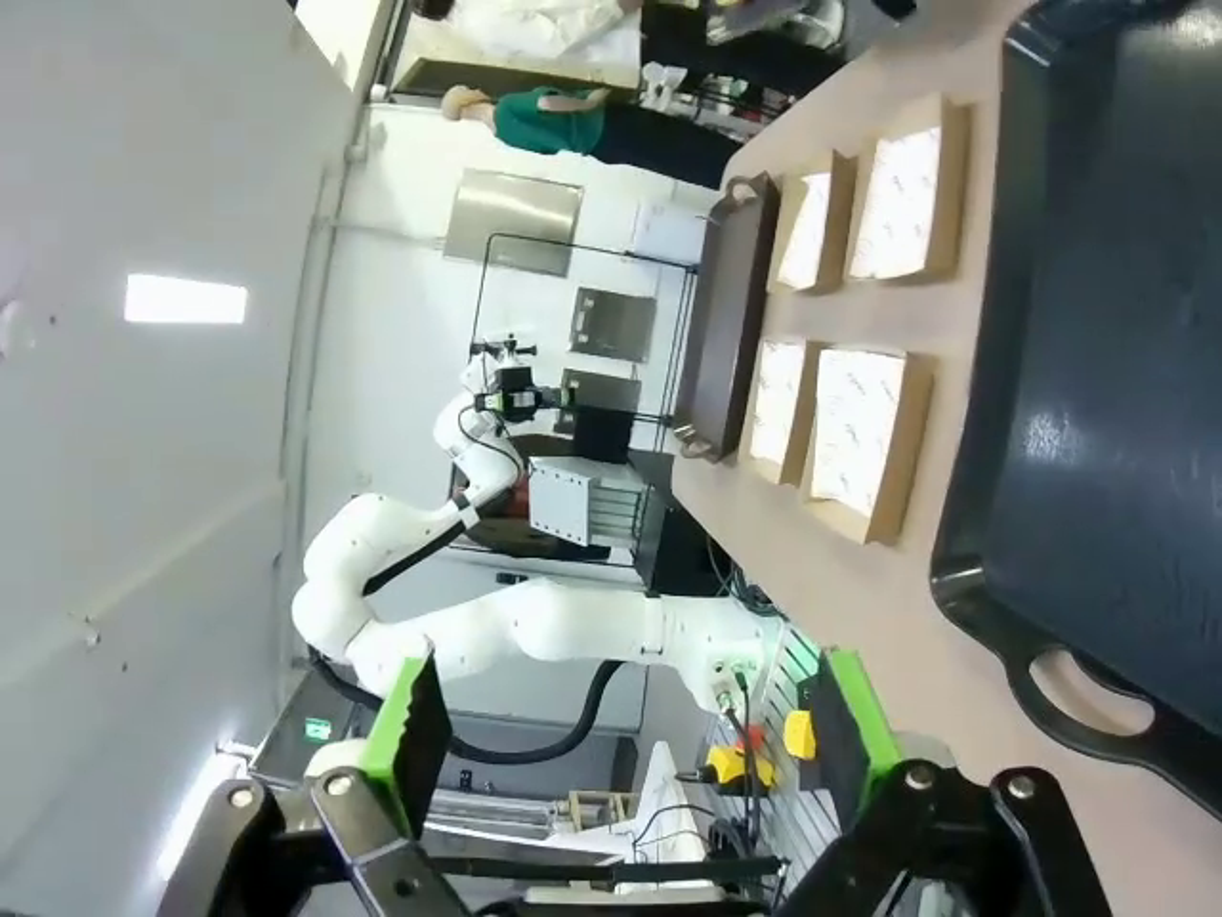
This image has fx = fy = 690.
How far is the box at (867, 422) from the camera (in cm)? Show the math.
True span ≈ 14.6 cm
Edge pixels: (852, 539), (877, 353)
Apparent span = sqrt((877 - 852)^2 + (539 - 353)^2) = 188 px
Depth = focal length * true span / apparent span = 690 * 14.6 / 188 = 53.6 cm
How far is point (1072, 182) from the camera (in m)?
0.312
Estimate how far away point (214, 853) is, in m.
0.079
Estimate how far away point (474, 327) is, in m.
4.518
